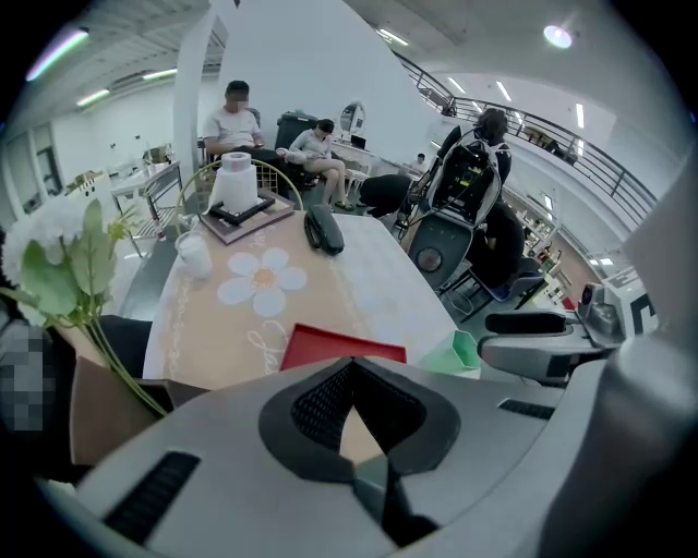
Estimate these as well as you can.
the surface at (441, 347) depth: 24.0 centimeters
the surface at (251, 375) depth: 18.8 centimeters
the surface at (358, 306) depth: 31.9 centimeters
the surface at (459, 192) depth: 73.8 centimeters
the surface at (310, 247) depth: 38.9 centimeters
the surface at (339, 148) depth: 218.6 centimeters
